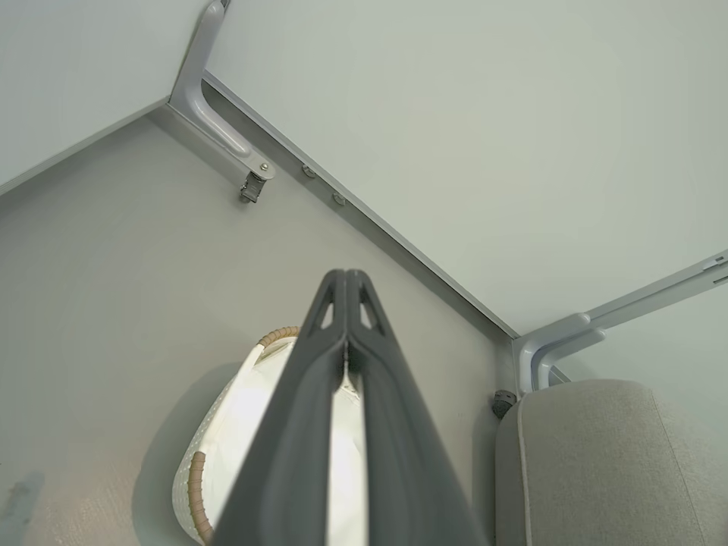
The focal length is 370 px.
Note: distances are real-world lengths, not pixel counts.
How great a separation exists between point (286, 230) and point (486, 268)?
0.440 meters

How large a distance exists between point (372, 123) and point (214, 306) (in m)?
0.419

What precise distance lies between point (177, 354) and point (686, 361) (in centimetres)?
107.9

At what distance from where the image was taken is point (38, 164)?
0.380 m

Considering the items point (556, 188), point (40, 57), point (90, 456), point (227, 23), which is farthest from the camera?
point (556, 188)

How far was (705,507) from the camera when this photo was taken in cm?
47.8

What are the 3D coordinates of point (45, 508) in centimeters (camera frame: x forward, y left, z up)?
(32.3, 30.5, -22.8)

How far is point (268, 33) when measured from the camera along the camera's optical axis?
592 mm

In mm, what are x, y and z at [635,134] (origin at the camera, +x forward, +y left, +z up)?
(591, -426, 218)

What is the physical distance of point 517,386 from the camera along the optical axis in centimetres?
86.5

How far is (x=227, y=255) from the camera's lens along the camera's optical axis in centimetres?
59.6

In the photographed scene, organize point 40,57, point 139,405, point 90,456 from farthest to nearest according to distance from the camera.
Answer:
1. point 139,405
2. point 90,456
3. point 40,57

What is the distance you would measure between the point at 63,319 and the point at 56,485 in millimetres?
178

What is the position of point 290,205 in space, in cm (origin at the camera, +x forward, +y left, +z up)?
(75.1, 15.0, 14.0)

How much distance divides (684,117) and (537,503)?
24.71 inches

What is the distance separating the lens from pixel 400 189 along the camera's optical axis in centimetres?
73.9

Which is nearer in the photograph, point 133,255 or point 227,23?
point 133,255

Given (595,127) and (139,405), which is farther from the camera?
(595,127)

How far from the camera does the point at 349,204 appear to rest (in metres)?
0.890

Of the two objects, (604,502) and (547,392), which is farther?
(547,392)

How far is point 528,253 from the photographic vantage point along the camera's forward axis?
2.564ft

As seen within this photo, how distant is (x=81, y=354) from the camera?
15.80 inches

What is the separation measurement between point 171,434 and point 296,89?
579 mm
